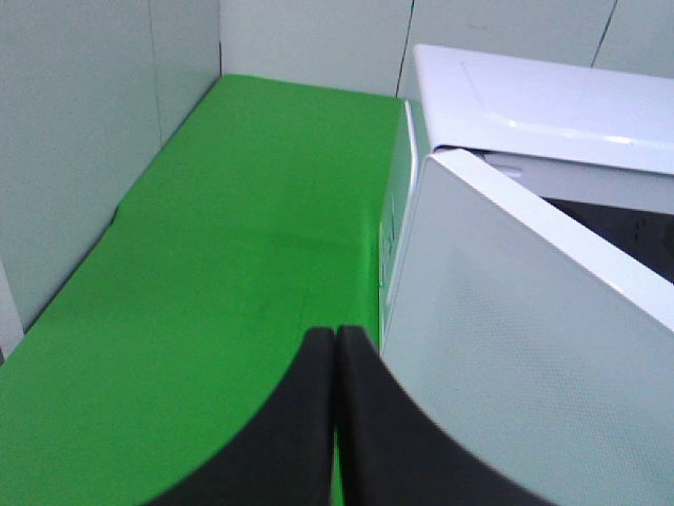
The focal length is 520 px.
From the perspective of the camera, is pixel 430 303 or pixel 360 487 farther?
pixel 430 303

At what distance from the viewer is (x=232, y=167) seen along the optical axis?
822 millimetres

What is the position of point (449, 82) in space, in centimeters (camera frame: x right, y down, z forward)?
(9.9, -12.7, 45.2)

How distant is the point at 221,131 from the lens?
92.1cm

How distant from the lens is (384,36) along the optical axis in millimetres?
980

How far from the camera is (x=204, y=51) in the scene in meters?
0.959

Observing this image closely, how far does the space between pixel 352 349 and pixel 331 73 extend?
98.9 centimetres

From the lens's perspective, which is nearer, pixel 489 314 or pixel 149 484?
pixel 489 314

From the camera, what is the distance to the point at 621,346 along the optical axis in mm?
243

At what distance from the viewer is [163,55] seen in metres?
0.774

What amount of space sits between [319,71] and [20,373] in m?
0.759

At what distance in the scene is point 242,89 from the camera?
1.086m

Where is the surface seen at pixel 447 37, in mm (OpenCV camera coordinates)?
(206, -354, 963)

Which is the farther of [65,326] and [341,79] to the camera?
[341,79]

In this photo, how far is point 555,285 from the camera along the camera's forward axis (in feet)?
0.889

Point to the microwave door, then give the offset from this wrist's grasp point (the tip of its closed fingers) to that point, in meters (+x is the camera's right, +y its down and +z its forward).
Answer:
(527,348), offset (0.109, 0.035, 0.175)

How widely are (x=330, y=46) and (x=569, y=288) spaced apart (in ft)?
2.762

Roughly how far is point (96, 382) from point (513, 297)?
14.75 inches
